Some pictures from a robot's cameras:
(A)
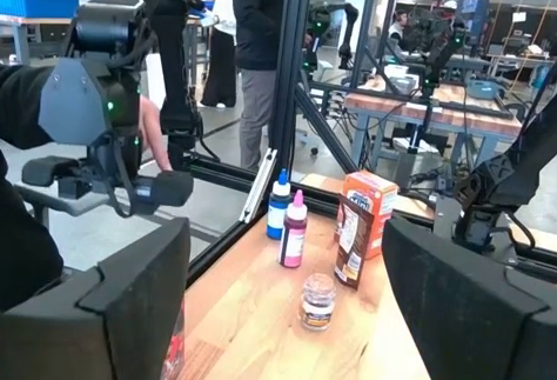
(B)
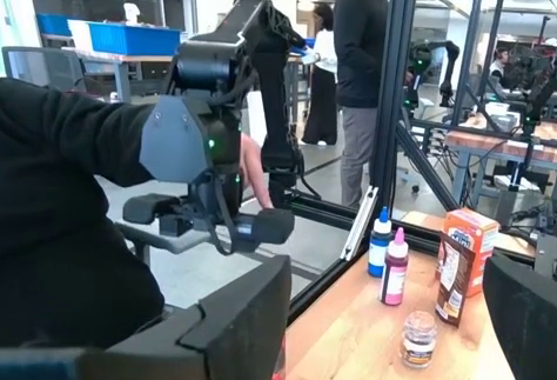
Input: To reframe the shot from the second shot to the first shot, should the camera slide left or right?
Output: right
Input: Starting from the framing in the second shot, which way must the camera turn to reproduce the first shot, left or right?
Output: right
